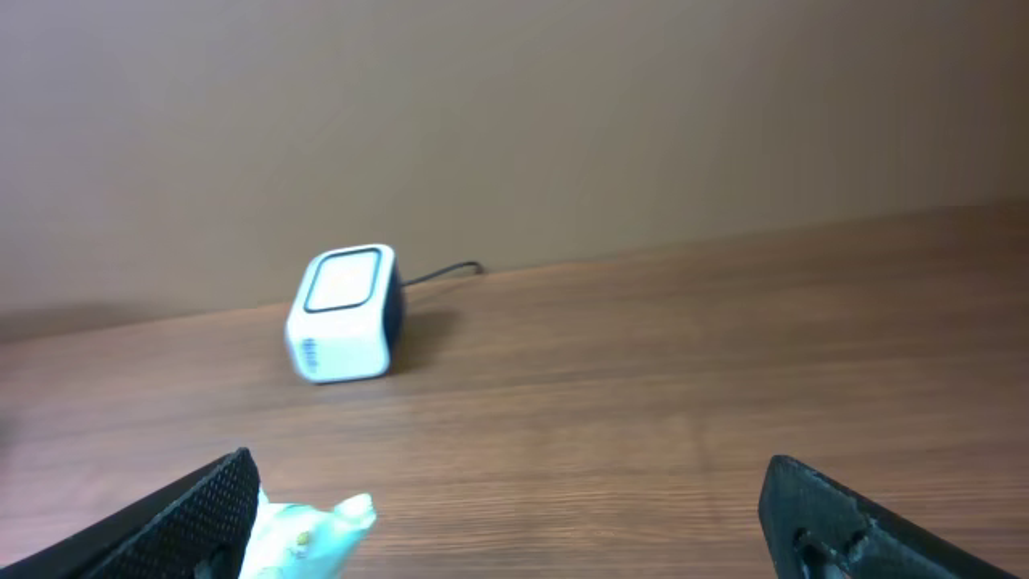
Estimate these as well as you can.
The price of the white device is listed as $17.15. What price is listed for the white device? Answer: The white device is listed at $17.15.
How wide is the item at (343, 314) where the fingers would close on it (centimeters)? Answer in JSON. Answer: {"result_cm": 11.0}
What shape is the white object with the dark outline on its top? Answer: It is roughly a cube with rounded corners and edges.
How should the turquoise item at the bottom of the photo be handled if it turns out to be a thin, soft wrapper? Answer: Pinch it gently by a raised edge so it does not tear or get crushed.
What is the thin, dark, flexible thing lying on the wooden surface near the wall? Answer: A cable
